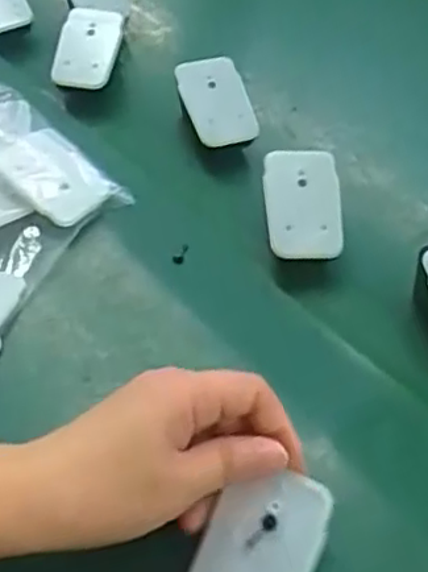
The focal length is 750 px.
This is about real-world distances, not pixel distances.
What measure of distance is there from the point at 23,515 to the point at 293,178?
242mm

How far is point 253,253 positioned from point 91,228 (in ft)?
0.331

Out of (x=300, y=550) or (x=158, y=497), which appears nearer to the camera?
(x=158, y=497)

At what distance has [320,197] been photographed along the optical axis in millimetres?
437

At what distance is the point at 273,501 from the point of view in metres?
0.330

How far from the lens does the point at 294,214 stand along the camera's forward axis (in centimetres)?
43.1

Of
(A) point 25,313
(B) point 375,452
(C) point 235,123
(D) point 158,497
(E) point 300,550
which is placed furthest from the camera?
(C) point 235,123

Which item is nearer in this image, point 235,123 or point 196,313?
point 196,313

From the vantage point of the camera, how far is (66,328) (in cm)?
40.4

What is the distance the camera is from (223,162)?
19.42 inches

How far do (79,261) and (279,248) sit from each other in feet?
0.375

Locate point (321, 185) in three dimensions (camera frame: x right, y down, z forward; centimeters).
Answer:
(6.4, -5.9, 43.8)

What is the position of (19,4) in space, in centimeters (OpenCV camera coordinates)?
(-14.7, -21.1, 54.5)

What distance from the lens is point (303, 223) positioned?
0.431 m

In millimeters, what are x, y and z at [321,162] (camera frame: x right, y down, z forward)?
(64, -73, 438)

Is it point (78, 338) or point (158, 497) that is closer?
point (158, 497)

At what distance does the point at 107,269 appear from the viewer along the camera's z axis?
0.427 m

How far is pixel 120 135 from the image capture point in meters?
0.528

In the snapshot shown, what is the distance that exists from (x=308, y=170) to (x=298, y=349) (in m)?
0.108

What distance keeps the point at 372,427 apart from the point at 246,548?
90 millimetres

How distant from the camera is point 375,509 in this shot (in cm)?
35.3

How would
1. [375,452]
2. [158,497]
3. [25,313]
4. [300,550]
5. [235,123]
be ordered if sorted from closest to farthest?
[158,497] → [300,550] → [375,452] → [25,313] → [235,123]

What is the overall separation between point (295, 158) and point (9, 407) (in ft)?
0.688
